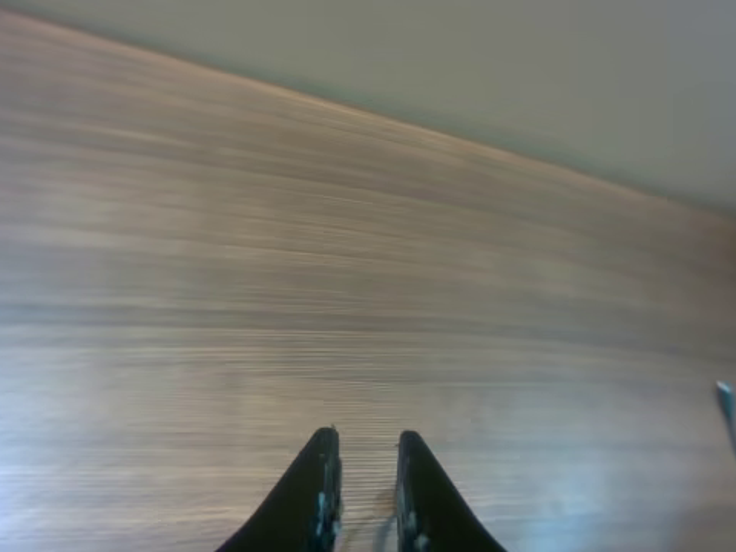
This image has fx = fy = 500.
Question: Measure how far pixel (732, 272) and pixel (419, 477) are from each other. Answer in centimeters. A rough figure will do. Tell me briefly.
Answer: The actual distance between pixel (732, 272) and pixel (419, 477) is close to 77 centimeters.

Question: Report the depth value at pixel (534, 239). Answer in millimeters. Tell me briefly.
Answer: From where the picture was taken, pixel (534, 239) is about 530 millimeters away.

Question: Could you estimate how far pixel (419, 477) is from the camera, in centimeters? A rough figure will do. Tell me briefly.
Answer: In camera coordinates, pixel (419, 477) has a depth of 7 centimeters.

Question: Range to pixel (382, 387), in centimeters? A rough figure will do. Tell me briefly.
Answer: The z-distance from the camera to pixel (382, 387) is 39 centimeters.

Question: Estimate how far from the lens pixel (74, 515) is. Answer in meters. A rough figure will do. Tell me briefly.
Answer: Looking through the camera, pixel (74, 515) is about 0.28 meters away.

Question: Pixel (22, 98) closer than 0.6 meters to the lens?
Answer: yes

